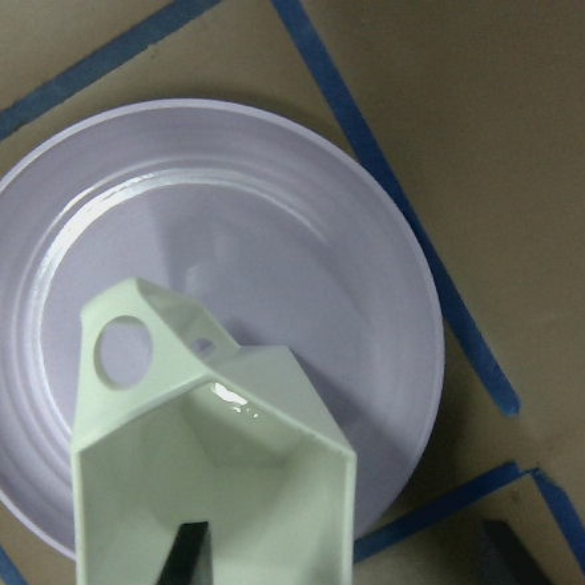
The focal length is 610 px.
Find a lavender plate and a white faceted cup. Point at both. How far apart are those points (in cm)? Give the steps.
Lavender plate: at (273, 239), depth ≈ 25.6 cm
White faceted cup: at (259, 493), depth ≈ 25.2 cm
Offset across the image ≈ 10.5 cm
Depth offset = 25.6 - 25.2 = 0.4 cm
Straight-line distance = √(offset across the image² + depth offset²) = √(10.5² + 0.4²) = 10.5 cm
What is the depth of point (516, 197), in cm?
25.5
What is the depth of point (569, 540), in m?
0.281
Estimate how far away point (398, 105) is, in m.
0.250
